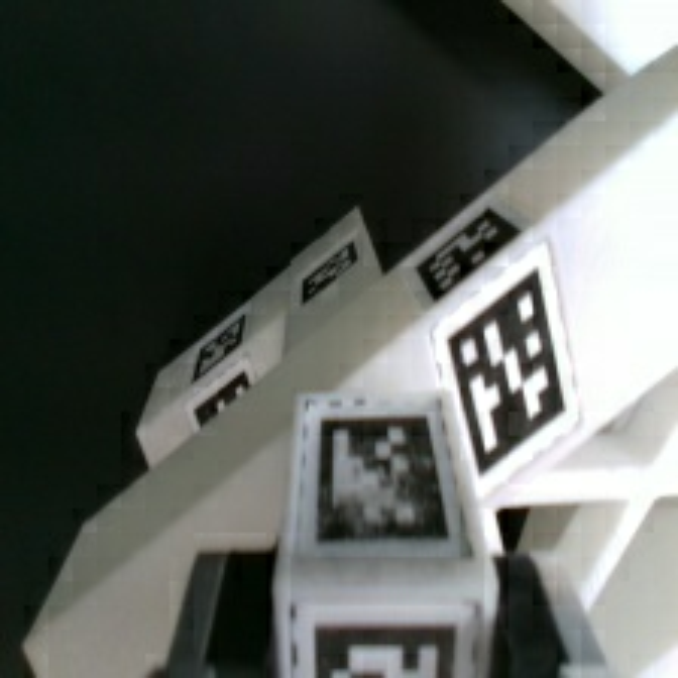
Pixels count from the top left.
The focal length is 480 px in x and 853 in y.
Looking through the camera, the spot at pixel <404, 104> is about 188 mm away.
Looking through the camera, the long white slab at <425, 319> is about 105 mm away.
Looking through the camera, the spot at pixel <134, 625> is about 114 mm away.
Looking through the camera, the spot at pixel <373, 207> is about 194 mm away.
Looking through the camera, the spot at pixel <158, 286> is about 193 mm away.
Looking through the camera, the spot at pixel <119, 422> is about 201 mm away.
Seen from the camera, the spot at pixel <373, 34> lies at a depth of 183 mm.
